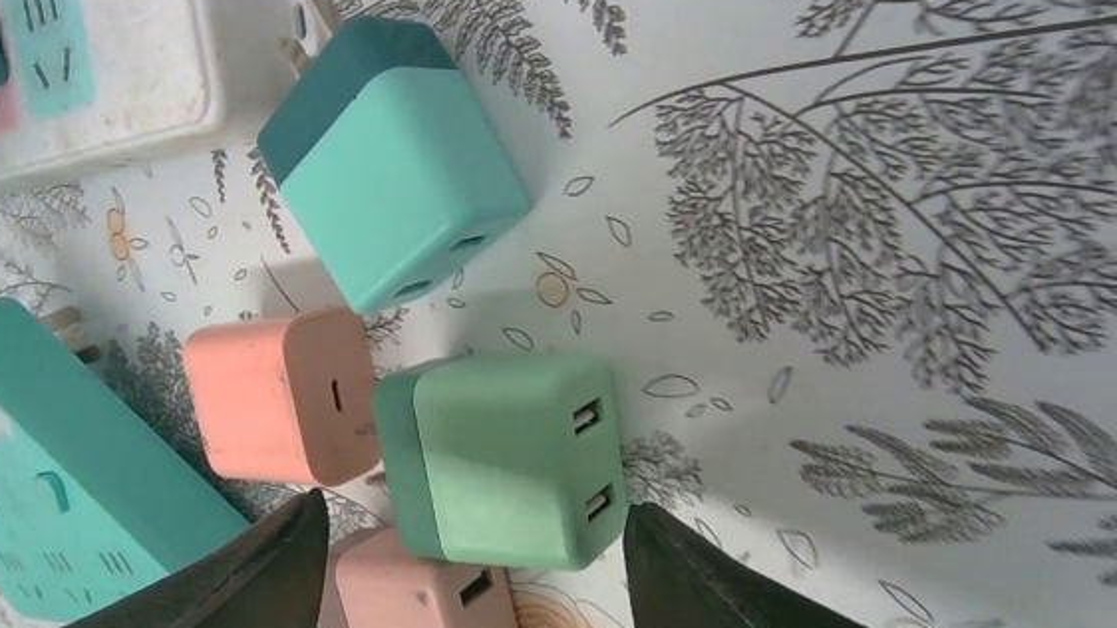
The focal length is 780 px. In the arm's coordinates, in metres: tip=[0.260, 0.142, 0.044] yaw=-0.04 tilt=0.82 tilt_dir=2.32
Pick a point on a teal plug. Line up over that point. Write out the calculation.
Teal plug: at (386, 159)
Spot straight below the gripper: (494, 506)
Error right in the image ≈ -0.024 m
Error up in the image ≈ 0.064 m
Image right, in the arm's axes = (cos(yaw), sin(yaw)) = (cos(-0.04), sin(-0.04)) = (0.999, -0.040)
Image up, in the arm's axes = (-sin(yaw), cos(yaw)) = (0.040, 0.999)
Move = error right × image right + error up × image up = -0.024 × (0.999, -0.040) + 0.064 × (0.040, 0.999) = (-0.021, 0.065) m
Target = tip + move = (0.260, 0.142) + (-0.021, 0.065) = (0.239, 0.207) m
Length of the move = √((-0.021)² + 0.065²) = 0.068 m
Lined up before the move (within 0.02 m)? 0.068 ≥ 0.02, so no
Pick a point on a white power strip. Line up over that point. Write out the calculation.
White power strip: at (144, 46)
Spot straight below the gripper: (494, 506)
Error right in the image ≈ -0.091 m
Error up in the image ≈ 0.087 m
Image right, in the arm's axes = (cos(yaw), sin(yaw)) = (cos(-0.04), sin(-0.04)) = (0.999, -0.040)
Image up, in the arm's axes = (-sin(yaw), cos(yaw)) = (0.040, 0.999)
Move = error right × image right + error up × image up = -0.091 × (0.999, -0.040) + 0.087 × (0.040, 0.999) = (-0.087, 0.091) m
Target = tip + move = (0.260, 0.142) + (-0.087, 0.091) = (0.173, 0.233) m
Length of the move = √((-0.087)² + 0.091²) = 0.126 m
Lined up before the move (within 0.02 m)? 0.126 ≥ 0.02, so no
